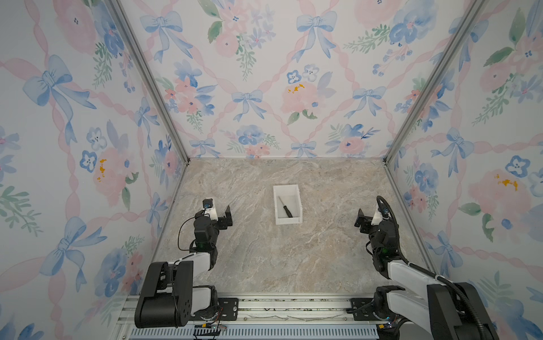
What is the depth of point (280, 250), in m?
0.90
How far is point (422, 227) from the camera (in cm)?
98.5
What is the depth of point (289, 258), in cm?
87.5
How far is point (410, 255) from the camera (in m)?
0.88
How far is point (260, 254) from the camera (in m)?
0.89
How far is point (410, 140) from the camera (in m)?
1.07
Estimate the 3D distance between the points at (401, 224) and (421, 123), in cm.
47.9
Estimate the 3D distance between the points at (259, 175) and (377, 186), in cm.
62.4
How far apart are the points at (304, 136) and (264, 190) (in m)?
0.37
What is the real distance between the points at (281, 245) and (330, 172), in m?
0.50
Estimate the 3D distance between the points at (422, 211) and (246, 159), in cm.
92.9
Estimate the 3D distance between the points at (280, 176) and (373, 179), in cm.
49.9
